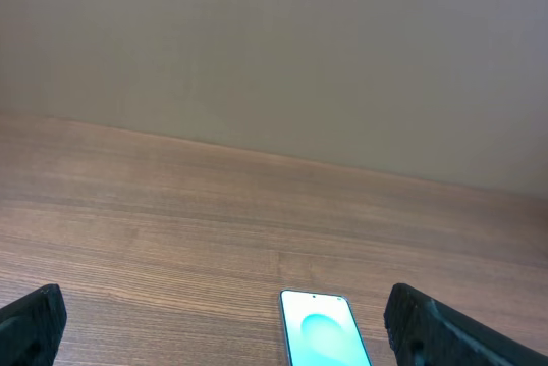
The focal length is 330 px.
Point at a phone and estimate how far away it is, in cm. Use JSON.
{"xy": [325, 345], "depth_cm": 27.8}
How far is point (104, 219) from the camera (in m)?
0.379
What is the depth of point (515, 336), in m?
0.332
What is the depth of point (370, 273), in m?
0.378
